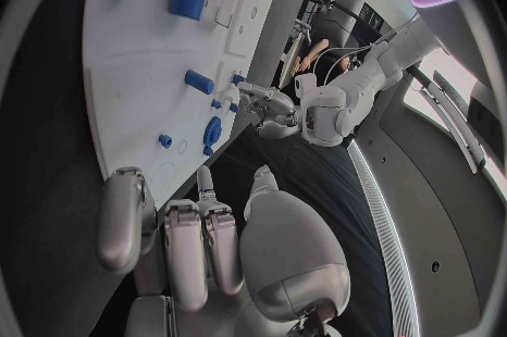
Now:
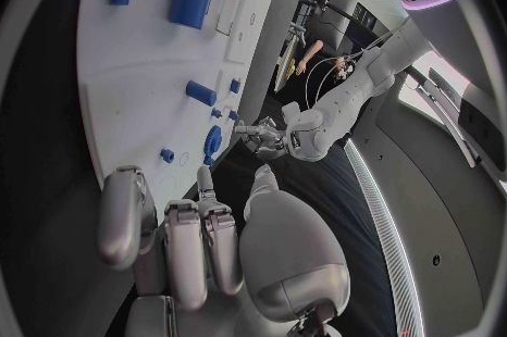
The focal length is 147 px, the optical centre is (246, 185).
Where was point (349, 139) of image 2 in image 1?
[353, 140]
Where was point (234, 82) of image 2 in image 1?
[235, 74]
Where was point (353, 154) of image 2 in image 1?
[356, 156]
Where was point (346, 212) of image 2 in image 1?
[347, 212]
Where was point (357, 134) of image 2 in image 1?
[361, 135]
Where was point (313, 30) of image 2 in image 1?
[319, 29]
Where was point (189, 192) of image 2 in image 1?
[188, 182]
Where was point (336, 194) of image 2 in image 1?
[338, 193]
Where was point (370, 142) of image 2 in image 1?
[373, 144]
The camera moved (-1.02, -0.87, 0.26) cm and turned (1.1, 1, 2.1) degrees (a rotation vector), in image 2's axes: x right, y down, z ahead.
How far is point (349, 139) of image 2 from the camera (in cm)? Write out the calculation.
Same point in image 1: (353, 140)
Lens distortion: too large to triangulate
Estimated depth ≈ 265.8 cm
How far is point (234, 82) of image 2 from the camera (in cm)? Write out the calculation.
Same point in image 1: (235, 74)
Lens distortion: too large to triangulate
Estimated depth ≈ 28.0 cm
